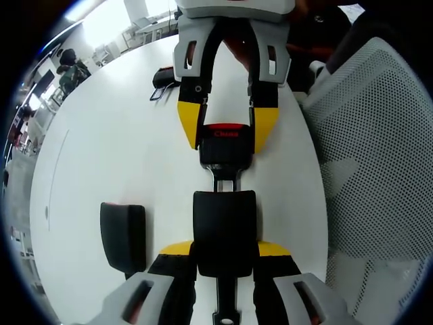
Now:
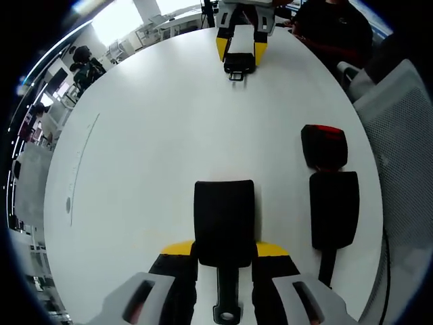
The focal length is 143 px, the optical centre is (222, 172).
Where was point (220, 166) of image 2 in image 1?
[130, 180]
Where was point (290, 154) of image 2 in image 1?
[191, 166]
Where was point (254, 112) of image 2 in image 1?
[167, 124]
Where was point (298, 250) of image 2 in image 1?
hidden
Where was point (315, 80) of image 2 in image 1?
hidden
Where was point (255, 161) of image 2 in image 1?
[155, 175]
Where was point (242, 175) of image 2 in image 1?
[143, 188]
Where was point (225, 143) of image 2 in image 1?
[136, 158]
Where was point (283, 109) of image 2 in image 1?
hidden
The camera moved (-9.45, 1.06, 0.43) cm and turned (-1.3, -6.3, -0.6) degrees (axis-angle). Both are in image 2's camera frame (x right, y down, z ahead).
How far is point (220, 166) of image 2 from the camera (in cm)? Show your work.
Same point in image 1: (130, 180)
Lens distortion: too large to triangulate
Estimated depth ≈ 15.7 cm
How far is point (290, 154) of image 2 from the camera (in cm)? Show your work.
Same point in image 1: (191, 166)
Lens distortion: too large to triangulate
Estimated depth ≈ 15.0 cm
